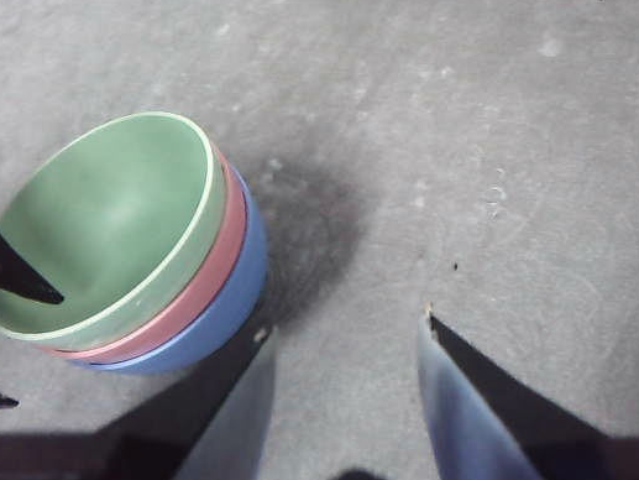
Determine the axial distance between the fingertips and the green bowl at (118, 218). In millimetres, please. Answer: 241
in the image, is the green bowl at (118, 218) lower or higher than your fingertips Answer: higher
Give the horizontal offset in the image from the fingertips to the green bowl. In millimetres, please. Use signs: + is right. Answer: -156
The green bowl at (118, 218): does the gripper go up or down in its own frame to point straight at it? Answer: down
